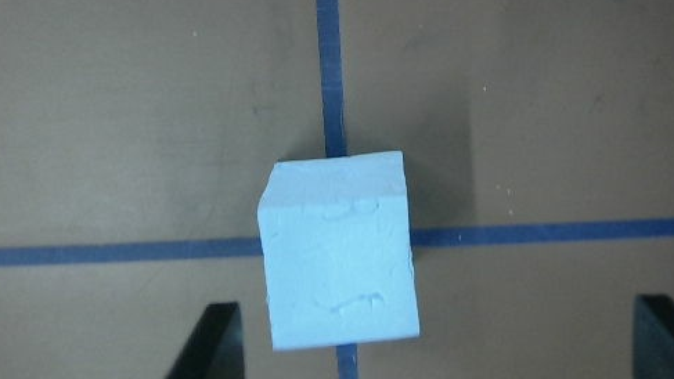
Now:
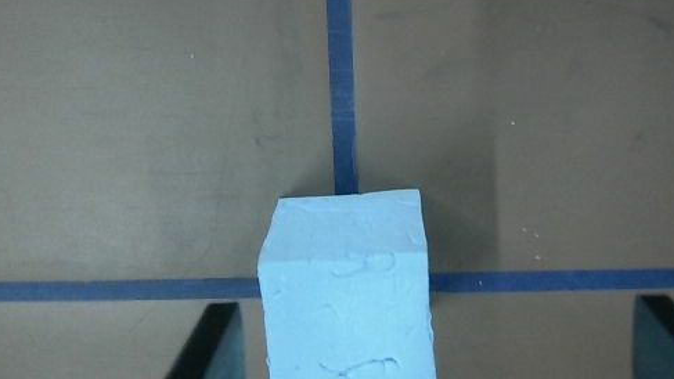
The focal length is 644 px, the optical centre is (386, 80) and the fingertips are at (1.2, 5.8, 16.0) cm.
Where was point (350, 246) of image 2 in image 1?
[339, 194]
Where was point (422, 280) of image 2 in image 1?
[403, 221]
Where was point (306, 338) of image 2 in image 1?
[301, 276]
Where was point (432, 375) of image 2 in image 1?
[414, 309]
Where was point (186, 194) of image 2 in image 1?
[191, 160]
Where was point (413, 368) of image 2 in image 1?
[397, 303]
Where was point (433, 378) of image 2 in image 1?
[415, 311]
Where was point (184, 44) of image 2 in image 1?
[188, 24]
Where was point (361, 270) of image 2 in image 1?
[349, 213]
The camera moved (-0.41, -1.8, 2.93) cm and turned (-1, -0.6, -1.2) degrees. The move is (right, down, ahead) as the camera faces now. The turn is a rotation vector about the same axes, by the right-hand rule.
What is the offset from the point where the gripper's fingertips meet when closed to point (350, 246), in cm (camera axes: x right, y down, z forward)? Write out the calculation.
Match in image 1: (339, 194)
Lens distortion: small
Without the rotation = (339, 194) rotated by (1, 0.6, 1.2) degrees = (344, 181)
Shift in y = 181 − 246 = -65 px
Pixels from centre = 181 − 80 = 101 px
Depth = (focal length × move down − pixels from centre × move ahead) / shift = (644 × (-1.8) − 101 × 2.93) / (-65) = (-1159.2 − 295.93) / (-65) = -1455.13 / (-65) = 22.4 cm
Right of the camera = (x − centre x) × depth / focal length = (350 − 386) × 22.4 / 644 = -1.3 cm
Down from the camera = (y − centre y) × depth / focal length = (246 − 80) × 22.4 / 644 = 5.8 cm
Offset = (right, down, depth) − fingertips = (-1.3, 5.8, 22.4) − (1.2, 5.8, 16.0) = (-2.5, 0.0, 6.4) cm
Would closing now pinch that exact spot? no
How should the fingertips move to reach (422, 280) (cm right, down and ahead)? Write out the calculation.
Match in image 1: (403, 221)
Lens distortion: small
Without the rotation = (403, 221) rotated by (1, 0.6, 1.2) degrees = (407, 210)
Shift in y = 210 − 280 = -70 px
Pixels from centre = 210 − 80 = 130 px
Depth = (focal length × move down − pixels from centre × move ahead) / shift = (644 × (-1.8) − 130 × 2.93) / (-70) = (-1159.2 − 380.9) / (-70) = -1540.1 / (-70) = 22.0 cm
Right of the camera = (x − centre x) × depth / focal length = (422 − 386) × 22.0 / 644 = 1.2 cm
Down from the camera = (y − centre y) × depth / focal length = (280 − 80) × 22.0 / 644 = 6.8 cm
Offset = (right, down, depth) − fingertips = (1.2, 6.8, 22.0) − (1.2, 5.8, 16.0) = (0.0, 1.0, 6.0) cm
Would closing now pinch that exact spot? no
